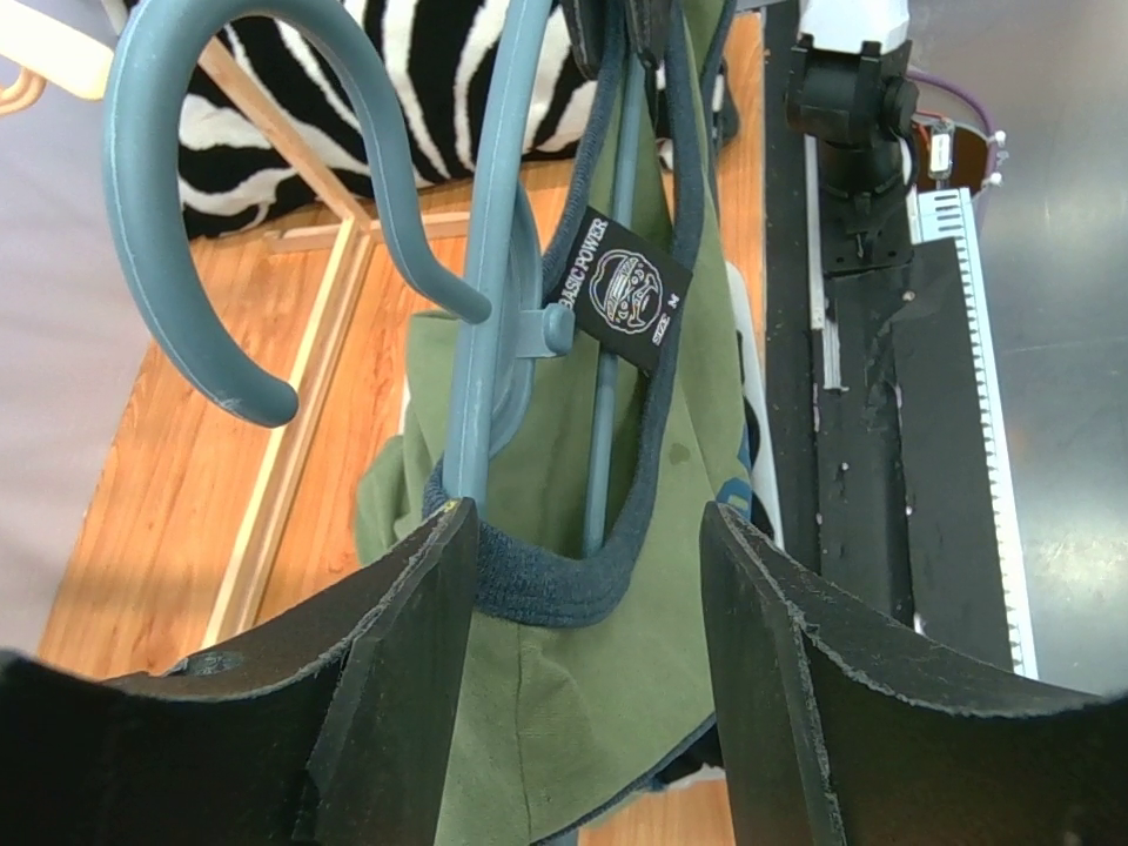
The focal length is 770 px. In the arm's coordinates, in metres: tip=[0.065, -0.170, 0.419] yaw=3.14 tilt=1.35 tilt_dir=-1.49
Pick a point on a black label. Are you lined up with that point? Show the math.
Black label: at (618, 288)
Going straight down, the gripper lands at: (802, 722)
Offset right in the picture ≈ -0.009 m
Offset up in the picture ≈ 0.091 m
Picture right, in the arm's axes = (cos(yaw), sin(yaw)) = (cos(3.14), sin(3.14)) = (-1.000, 0.002)
Picture up, in the arm's axes = (-sin(yaw), cos(yaw)) = (-0.002, -1.000)
Move = offset right * picture right + offset up * picture up = -0.009 * (-1.000, 0.002) + 0.091 * (-0.002, -1.000) = (0.009, -0.091) m
Target = tip + move = (0.065, -0.170) + (0.009, -0.091) = (0.074, -0.261) m
Length of the move = sqrt(0.009^2 + (-0.091)^2) = 0.091 m
Lined up (within 0.02 m)? 0.091 >= 0.02, so no
